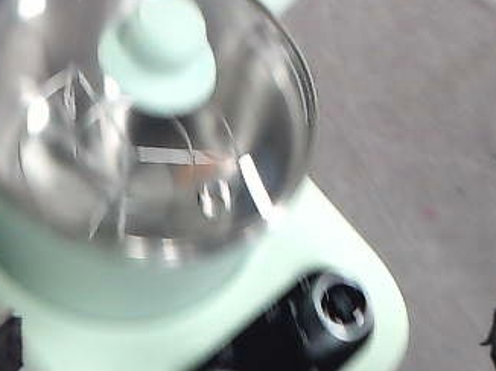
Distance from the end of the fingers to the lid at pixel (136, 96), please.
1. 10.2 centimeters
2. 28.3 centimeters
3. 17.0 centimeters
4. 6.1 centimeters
3
